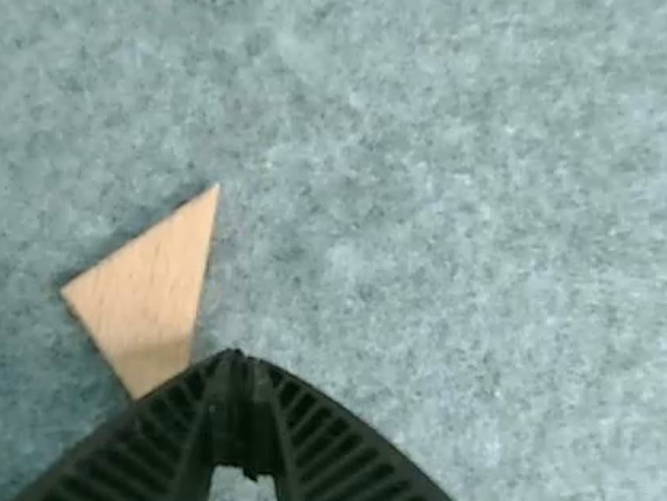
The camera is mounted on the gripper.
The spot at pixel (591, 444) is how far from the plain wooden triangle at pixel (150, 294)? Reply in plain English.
Just about 8.7 centimetres.
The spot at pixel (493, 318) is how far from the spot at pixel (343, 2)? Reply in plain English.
Just about 7.0 centimetres.
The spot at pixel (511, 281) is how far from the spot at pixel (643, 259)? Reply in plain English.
Just about 2.7 centimetres.
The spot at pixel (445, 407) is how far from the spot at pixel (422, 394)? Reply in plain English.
Just about 0.5 centimetres.
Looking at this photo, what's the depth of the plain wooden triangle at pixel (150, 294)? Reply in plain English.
The plain wooden triangle at pixel (150, 294) sits about 12.7 centimetres away.
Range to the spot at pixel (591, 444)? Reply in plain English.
Maybe 13.9 centimetres.
